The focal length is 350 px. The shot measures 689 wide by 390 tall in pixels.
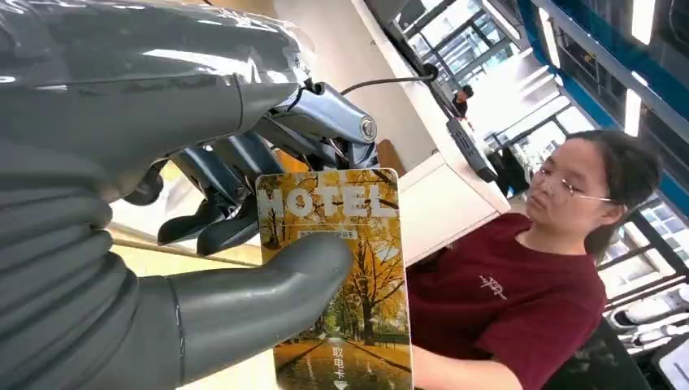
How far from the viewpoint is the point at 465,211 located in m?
0.479

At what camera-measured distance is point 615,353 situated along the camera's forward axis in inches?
30.25

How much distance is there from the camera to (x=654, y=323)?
147.5cm

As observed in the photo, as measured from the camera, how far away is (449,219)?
486mm

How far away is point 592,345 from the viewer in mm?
802

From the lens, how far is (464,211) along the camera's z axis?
478 millimetres
